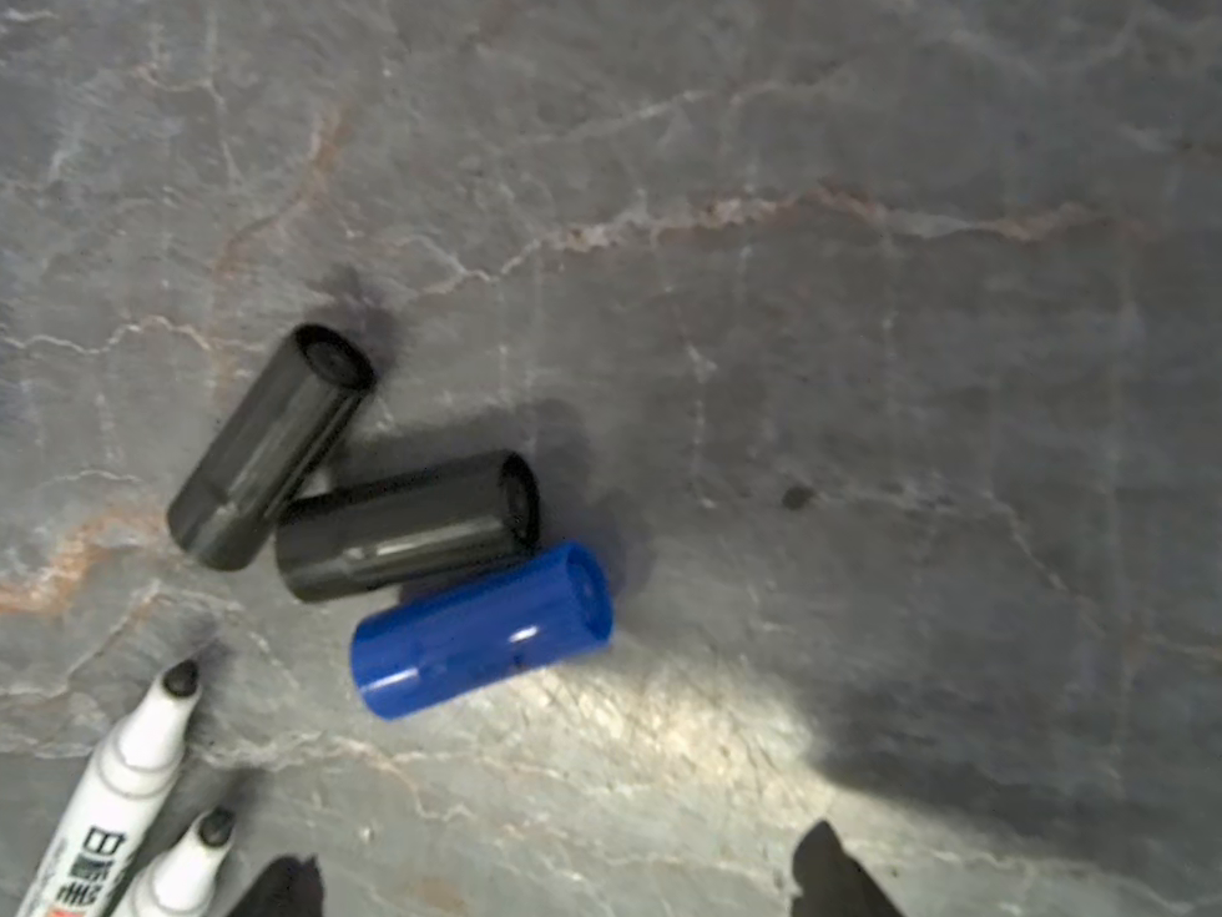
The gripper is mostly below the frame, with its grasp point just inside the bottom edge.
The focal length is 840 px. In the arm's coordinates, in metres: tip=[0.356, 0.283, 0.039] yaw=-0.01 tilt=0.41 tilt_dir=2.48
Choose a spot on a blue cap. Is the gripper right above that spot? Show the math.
Blue cap: pixel (500, 626)
Going straight down, the gripper lands at: (611, 766)
Gap right in the picture ≈ -0.011 m
Gap up in the picture ≈ 0.024 m
Picture right, in the arm's axes = (cos(yaw), sin(yaw)) = (cos(-0.01), sin(-0.01)) = (1.000, -0.010)
Picture up, in the arm's axes = (-sin(yaw), cos(yaw)) = (0.010, 1.000)
Move = gap right × picture right + gap up × picture up = -0.011 × (1.000, -0.010) + 0.024 × (0.010, 1.000) = (-0.011, 0.024) m
Target = tip + move = (0.356, 0.283) + (-0.011, 0.024) = (0.345, 0.307) m
Distance to move = √((-0.011)² + 0.024²) = 0.026 m
Lined up (within 0.02 m)? 0.026 ≥ 0.02, so no
